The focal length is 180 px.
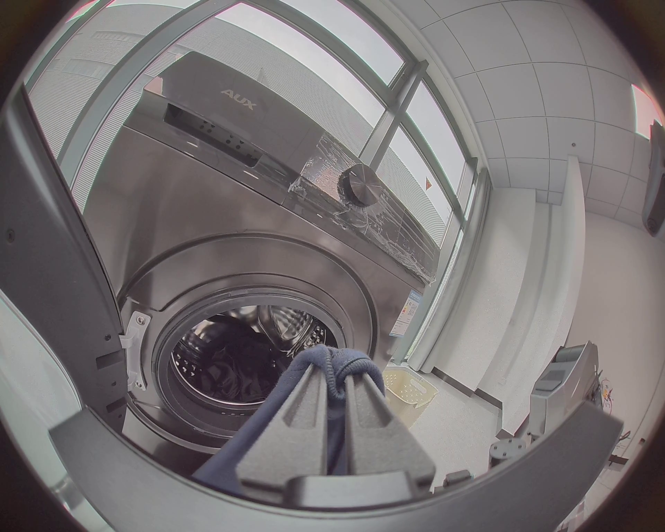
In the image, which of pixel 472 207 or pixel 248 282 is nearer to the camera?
pixel 248 282

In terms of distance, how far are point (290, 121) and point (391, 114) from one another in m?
1.39

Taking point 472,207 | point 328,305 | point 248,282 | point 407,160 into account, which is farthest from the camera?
point 472,207

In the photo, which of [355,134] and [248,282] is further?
[355,134]

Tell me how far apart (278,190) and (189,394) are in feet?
1.25

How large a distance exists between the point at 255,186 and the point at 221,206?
42mm

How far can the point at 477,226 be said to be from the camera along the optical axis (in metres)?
1.86

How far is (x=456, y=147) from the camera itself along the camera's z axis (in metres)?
1.66

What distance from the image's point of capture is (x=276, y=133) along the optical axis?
166mm

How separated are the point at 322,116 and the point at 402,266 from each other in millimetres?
1094

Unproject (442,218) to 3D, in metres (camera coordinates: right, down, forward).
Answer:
(1.274, -0.542, 1.837)

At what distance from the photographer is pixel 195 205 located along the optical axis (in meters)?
0.15

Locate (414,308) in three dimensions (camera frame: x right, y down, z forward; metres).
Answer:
(0.194, 0.100, 0.393)

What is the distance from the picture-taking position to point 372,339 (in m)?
0.35

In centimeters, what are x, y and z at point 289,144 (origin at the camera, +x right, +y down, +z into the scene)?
(-4.7, -13.6, 17.6)

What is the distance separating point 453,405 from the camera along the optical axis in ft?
4.24

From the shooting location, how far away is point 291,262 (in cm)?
23.0

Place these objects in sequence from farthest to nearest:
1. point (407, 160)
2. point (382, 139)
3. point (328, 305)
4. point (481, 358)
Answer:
point (481, 358) > point (407, 160) > point (382, 139) > point (328, 305)

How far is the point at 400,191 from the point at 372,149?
1.431ft

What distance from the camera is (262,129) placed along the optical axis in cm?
15.6

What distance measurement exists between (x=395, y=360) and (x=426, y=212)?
65.68 inches

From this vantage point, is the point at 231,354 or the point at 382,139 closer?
the point at 231,354

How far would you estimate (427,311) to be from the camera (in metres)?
1.88
